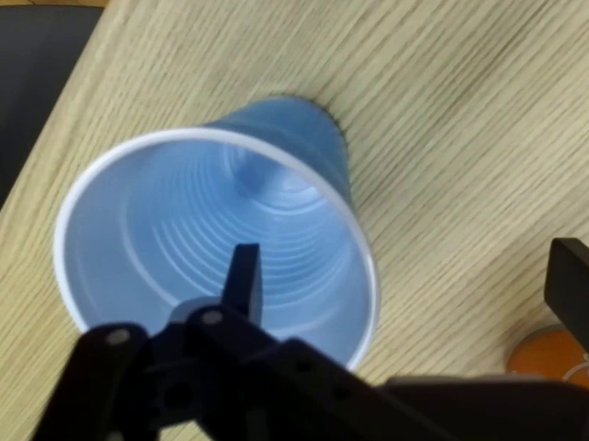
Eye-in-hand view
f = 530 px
* **distance the surface at (51,360) to the surface at (95,209):** 23.1 centimetres.
* **distance from the surface at (78,370) to the surface at (245,93):** 17.9 centimetres.
* **spatial distance the surface at (531,39) to the surface at (374,10):** 6.7 centimetres.
* **depth at the surface at (374,10):** 22.9 centimetres.
* **front-most of the surface at (51,360), the surface at (78,370):** The surface at (78,370).
* **closer: the surface at (531,39) or the surface at (95,209):** The surface at (95,209).
* **the surface at (480,152) depth:** 24.0 centimetres.
* **the surface at (245,93) camera depth:** 25.5 centimetres.
